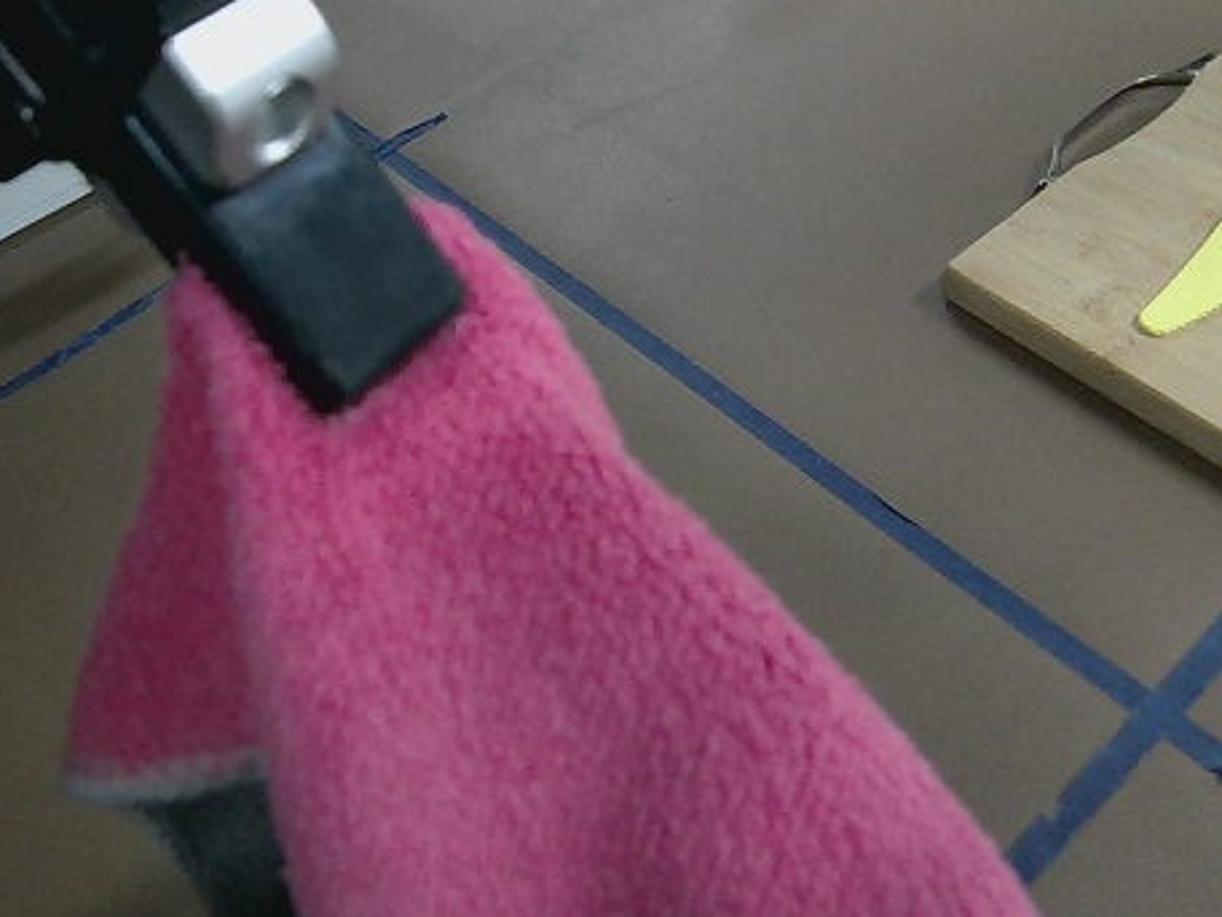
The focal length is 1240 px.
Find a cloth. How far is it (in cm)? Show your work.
Location: (438, 687)
Edges: (287, 879), (707, 529)
Size in pixels = sqrt((707 - 287)^2 + (879 - 529)^2) = 547 px
True size ≈ 6.8 cm
Depth = focal length * true size / size in pixels = 1240 * 6.8 / 547 = 15.4 cm
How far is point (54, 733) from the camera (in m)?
0.426
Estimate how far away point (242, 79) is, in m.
0.146
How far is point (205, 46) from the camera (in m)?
0.144
